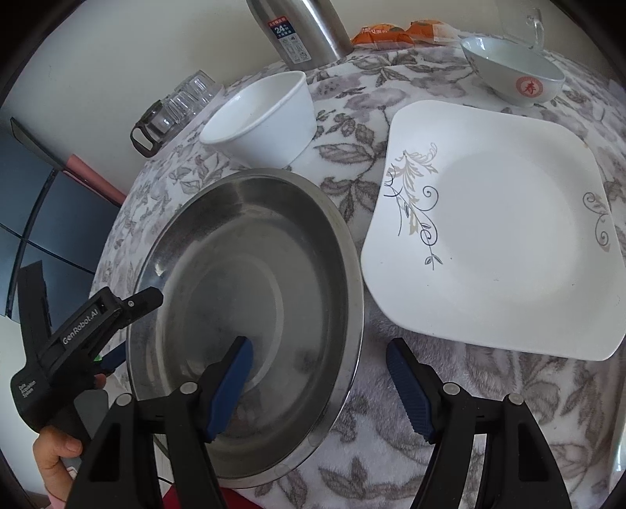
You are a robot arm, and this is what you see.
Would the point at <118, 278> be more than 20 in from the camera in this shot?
no

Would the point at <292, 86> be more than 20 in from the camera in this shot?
no

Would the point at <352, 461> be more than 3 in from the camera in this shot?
yes

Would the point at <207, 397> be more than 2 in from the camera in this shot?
yes

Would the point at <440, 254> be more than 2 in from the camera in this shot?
yes

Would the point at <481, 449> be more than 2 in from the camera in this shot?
yes

